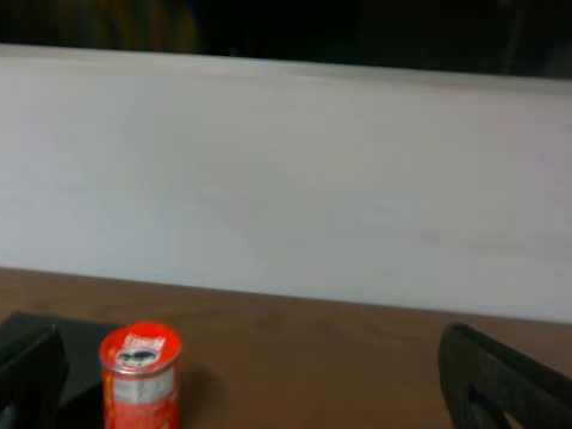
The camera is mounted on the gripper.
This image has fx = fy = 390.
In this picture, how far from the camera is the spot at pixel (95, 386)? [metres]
about 0.369 m
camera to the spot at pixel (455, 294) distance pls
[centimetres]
about 66.8 cm
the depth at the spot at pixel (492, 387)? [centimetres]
about 7.6 cm
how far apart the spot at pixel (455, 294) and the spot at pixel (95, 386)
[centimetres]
about 55.7 cm
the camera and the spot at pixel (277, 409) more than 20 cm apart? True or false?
true
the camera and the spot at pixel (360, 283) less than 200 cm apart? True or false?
true
